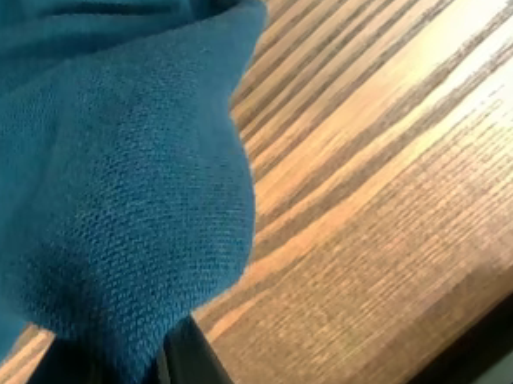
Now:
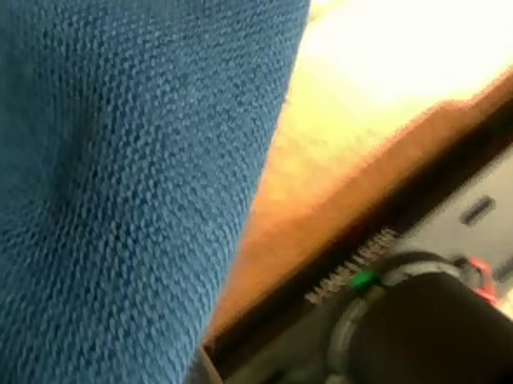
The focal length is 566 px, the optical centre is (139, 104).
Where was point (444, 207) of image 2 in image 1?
[484, 380]
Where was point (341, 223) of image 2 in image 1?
[390, 383]
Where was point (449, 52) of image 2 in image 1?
[474, 219]
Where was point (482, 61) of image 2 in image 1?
out of view
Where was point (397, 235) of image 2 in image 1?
out of view
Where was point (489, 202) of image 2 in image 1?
out of view
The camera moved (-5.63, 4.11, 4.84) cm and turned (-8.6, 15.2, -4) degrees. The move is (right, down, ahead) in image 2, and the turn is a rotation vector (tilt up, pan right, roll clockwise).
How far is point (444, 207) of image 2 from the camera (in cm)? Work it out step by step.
In image 1: (484, 380)
Lens distortion: too large to triangulate
Estimated depth ≈ 23.0 cm
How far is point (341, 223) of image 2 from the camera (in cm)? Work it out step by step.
In image 1: (390, 383)
Lens distortion: small
Without the rotation = (390, 383) rotated by (8.6, -15.2, 4) degrees = (202, 278)
Parallax in x = 202 − 341 = -139 px
Pixels from centre = 202 − 139 = 63 px
Depth = (focal length × move right − pixels from centre × move ahead) / parallax = (566 × (-5.63) − 63 × 4.84) / (-139) = (-3186.58 − 304.92) / (-139) = -3491.5 / (-139) = 25.1 cm
